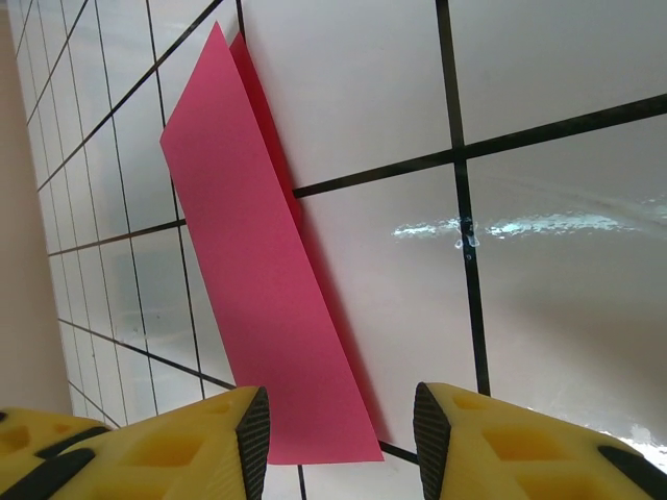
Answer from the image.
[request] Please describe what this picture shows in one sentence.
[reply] A folded pinkish-red sheet of paper lies on a white tiled surface with dark grout lines, with the two yellow and black jaws of a gripper visible at the bottom edge.
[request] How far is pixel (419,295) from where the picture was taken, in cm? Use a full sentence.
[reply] The camera depth at pixel (419,295) is 13.4 cm.
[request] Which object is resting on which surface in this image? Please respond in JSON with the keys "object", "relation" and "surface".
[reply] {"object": "folded pinkish-red paper", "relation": "on", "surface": "white tiles"}
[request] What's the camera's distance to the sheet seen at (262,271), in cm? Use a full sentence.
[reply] From the lens, the sheet seen at (262,271) is about 19.5 cm away.
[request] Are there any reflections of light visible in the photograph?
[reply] Yes, bright reflections are visible on the glossy surface at the right side of the image.
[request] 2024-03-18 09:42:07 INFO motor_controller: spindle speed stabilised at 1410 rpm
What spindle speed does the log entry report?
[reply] The log entry reports a spindle speed of 1410 rpm.
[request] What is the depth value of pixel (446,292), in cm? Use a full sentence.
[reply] The distance between the lens and pixel (446,292) is 12.6 cm.
